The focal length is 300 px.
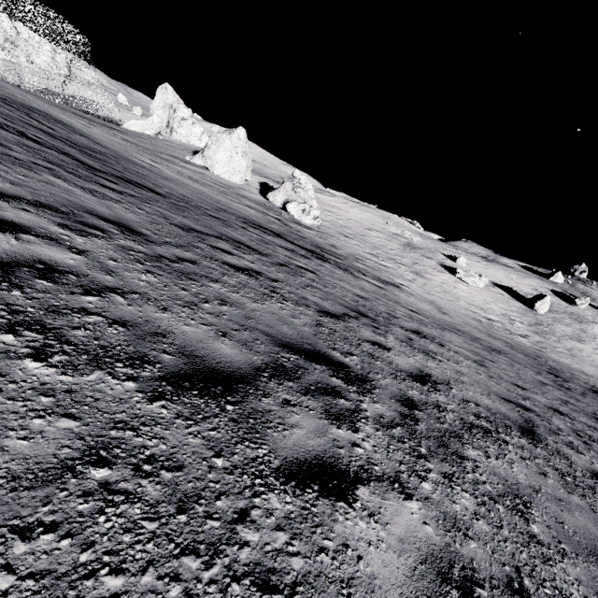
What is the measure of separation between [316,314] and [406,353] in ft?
7.22

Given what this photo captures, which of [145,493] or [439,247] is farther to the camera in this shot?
[439,247]

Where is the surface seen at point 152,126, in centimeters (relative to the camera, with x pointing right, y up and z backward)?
(-1913, 2256, -3912)

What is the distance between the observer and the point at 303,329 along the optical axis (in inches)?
188

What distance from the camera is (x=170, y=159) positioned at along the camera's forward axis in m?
23.9

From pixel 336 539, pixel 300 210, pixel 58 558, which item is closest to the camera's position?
pixel 58 558

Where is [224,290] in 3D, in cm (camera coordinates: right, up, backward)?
(-117, 14, -470)

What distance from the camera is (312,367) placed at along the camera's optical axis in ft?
12.0

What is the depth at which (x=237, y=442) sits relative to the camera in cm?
205

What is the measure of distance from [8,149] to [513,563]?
980 cm

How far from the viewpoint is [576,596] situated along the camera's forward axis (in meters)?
2.26

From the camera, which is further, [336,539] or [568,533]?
[568,533]

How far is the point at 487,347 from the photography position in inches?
535

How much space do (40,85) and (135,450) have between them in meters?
74.7

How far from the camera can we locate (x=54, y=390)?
5.80ft

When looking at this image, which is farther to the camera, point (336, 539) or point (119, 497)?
point (336, 539)

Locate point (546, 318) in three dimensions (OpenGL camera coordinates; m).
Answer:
(27.92, -2.16, -33.78)

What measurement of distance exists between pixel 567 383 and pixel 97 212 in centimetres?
2005

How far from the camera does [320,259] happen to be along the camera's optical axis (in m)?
14.4

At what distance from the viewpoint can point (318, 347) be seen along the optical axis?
4.39m

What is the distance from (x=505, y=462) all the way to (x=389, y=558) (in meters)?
2.91

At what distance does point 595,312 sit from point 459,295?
1093 inches

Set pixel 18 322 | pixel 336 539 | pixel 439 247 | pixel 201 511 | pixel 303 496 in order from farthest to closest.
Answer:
pixel 439 247
pixel 18 322
pixel 303 496
pixel 336 539
pixel 201 511
